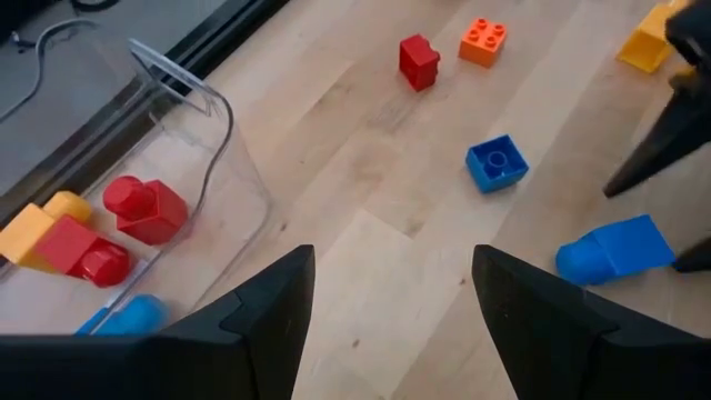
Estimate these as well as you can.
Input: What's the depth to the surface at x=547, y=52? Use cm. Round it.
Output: Looks like 32 cm.
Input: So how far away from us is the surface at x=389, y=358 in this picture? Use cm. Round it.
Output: I'd say 24 cm.
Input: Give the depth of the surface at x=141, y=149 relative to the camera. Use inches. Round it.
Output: That's 13 in.
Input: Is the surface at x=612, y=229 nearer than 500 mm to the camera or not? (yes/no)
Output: Yes
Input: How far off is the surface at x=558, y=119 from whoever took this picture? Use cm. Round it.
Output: Estimated at 29 cm.
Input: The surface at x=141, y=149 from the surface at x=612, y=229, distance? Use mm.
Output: It's about 370 mm.
